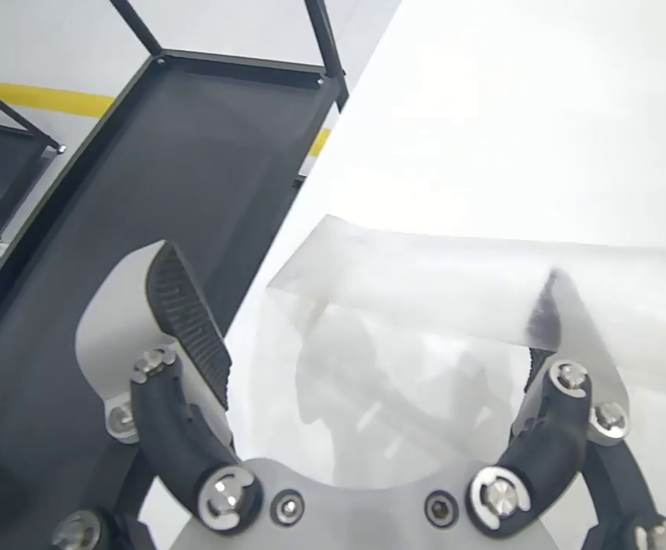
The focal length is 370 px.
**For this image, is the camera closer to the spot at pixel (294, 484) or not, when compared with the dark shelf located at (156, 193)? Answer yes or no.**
Yes.

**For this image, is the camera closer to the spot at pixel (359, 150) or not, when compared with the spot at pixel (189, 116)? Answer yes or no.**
Yes.

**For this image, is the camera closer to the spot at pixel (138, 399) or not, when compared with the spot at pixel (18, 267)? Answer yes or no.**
Yes.

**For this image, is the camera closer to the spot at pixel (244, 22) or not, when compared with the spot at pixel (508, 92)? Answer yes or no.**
No.

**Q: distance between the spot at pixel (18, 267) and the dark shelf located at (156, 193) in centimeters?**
23.1

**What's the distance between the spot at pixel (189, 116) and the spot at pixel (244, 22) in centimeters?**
94.4

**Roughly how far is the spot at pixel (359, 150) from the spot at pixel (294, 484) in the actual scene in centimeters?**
19.9

